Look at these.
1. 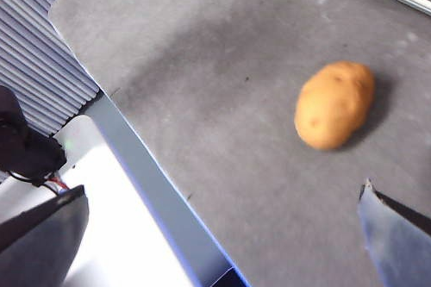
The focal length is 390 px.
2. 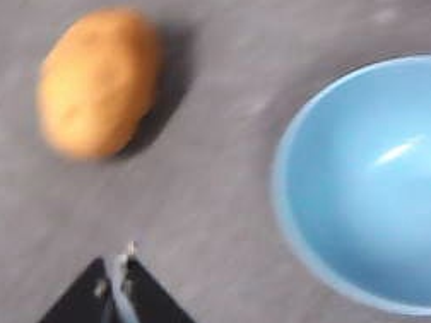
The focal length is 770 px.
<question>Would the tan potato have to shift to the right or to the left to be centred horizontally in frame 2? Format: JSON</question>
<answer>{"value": "right"}</answer>
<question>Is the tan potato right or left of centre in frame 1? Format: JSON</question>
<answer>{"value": "right"}</answer>
